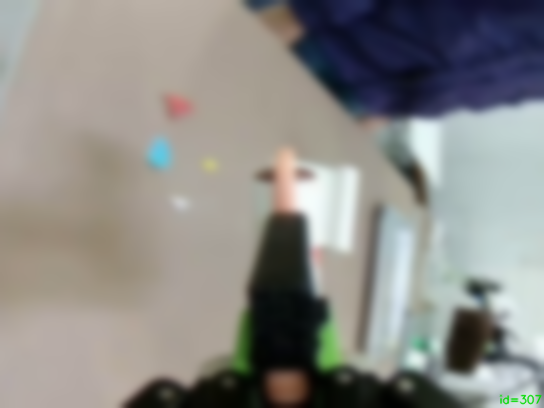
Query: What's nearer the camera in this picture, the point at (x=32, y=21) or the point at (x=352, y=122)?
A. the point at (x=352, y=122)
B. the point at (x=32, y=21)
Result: B.
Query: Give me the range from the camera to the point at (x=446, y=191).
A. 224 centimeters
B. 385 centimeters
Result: B.
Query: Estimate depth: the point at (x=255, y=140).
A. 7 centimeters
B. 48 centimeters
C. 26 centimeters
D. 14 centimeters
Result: B.
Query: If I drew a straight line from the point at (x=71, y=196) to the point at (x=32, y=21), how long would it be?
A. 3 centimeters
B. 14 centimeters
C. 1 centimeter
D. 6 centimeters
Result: B.
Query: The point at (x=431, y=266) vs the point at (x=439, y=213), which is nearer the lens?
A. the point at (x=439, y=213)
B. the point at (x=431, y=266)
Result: B.
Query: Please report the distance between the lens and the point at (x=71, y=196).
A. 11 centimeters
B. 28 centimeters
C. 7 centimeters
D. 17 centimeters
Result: B.
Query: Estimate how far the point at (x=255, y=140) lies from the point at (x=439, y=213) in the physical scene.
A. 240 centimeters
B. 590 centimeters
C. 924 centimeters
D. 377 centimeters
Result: D.
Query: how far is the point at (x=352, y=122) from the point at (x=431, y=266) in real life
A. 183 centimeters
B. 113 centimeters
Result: A.
